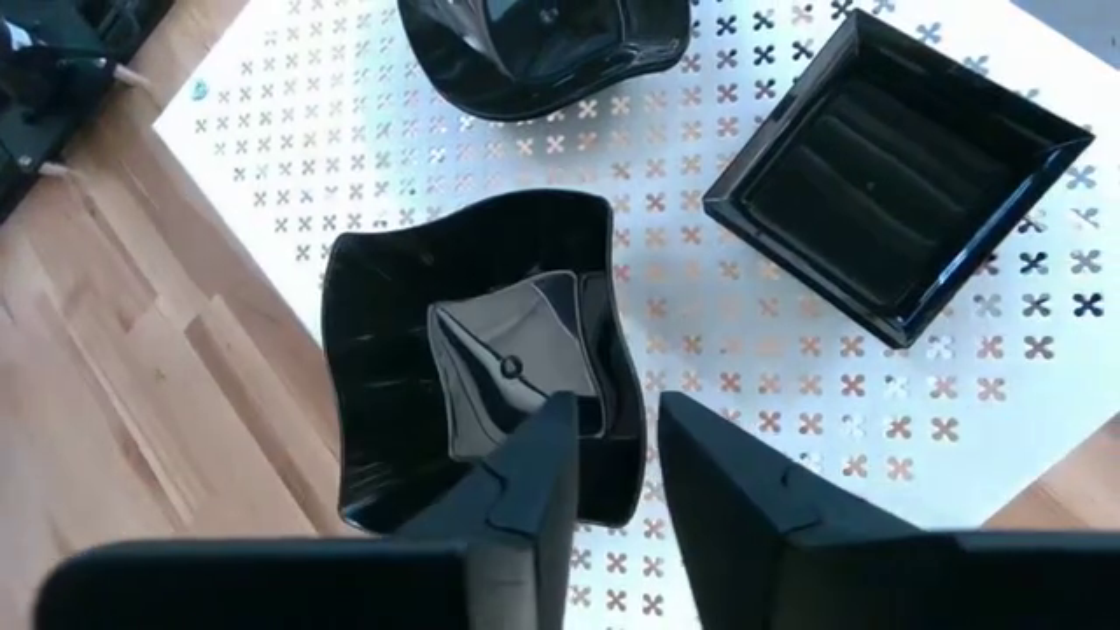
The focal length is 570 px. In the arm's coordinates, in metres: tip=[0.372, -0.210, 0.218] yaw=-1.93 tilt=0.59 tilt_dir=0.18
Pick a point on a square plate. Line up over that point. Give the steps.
Square plate: at (902, 175)
Going straight down, the gripper lands at: (680, 407)
Offset right in the picture ≈ 0.062 m
Offset up in the picture ≈ 0.061 m
Picture right, in the arm's axes = (cos(yaw), sin(yaw)) = (cos(-1.93), sin(-1.93)) = (-0.352, -0.936)
Picture up, in the arm's axes = (-sin(yaw), cos(yaw)) = (0.936, -0.352)
Move = offset right * picture right + offset up * picture up = 0.062 * (-0.352, -0.936) + 0.061 * (0.936, -0.352) = (0.035, -0.080) m
New position = tip + move = (0.372, -0.210) + (0.035, -0.080) = (0.407, -0.290) m
Length of the move = sqrt(0.035^2 + (-0.080)^2) = 0.087 m
Lined up to begin with (within 0.02 m)? 0.087 >= 0.02, so no
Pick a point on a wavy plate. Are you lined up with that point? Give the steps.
Wavy plate: at (473, 350)
Going straight down, the gripper lands at: (680, 407)
Offset right in the picture ≈ -0.062 m
Offset up in the picture ≈ 0.016 m
Picture right, in the arm's axes = (cos(yaw), sin(yaw)) = (cos(-1.93), sin(-1.93)) = (-0.352, -0.936)
Picture up, in the arm's axes = (-sin(yaw), cos(yaw)) = (0.936, -0.352)
Move = offset right * picture right + offset up * picture up = -0.062 * (-0.352, -0.936) + 0.016 * (0.936, -0.352) = (0.037, 0.052) m
New position = tip + move = (0.372, -0.210) + (0.037, 0.052) = (0.409, -0.158) m
Length of the move = sqrt(0.037^2 + 0.052^2) = 0.064 m
Lined up (within 0.02 m)? 0.064 >= 0.02, so no
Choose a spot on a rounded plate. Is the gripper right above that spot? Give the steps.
Rounded plate: at (532, 42)
Going straight down, the gripper lands at: (680, 407)
Offset right in the picture ≈ -0.041 m
Offset up in the picture ≈ 0.114 m
Picture right, in the arm's axes = (cos(yaw), sin(yaw)) = (cos(-1.93), sin(-1.93)) = (-0.352, -0.936)
Picture up, in the arm's axes = (-sin(yaw), cos(yaw)) = (0.936, -0.352)
Move = offset right * picture right + offset up * picture up = -0.041 * (-0.352, -0.936) + 0.114 * (0.936, -0.352) = (0.121, -0.002) m
New position = tip + move = (0.372, -0.210) + (0.121, -0.002) = (0.493, -0.212) m
Length of the move = sqrt(0.121^2 + (-0.002)^2) = 0.121 m
Lined up (within 0.02 m)? 0.121 >= 0.02, so no
